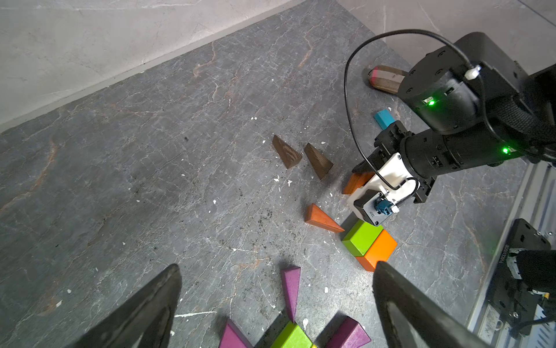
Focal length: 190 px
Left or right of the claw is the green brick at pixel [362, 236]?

right

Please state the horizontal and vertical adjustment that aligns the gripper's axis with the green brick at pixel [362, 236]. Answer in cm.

right: 14 centimetres; down: 14 centimetres

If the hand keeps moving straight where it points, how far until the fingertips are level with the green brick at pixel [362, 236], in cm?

17 centimetres

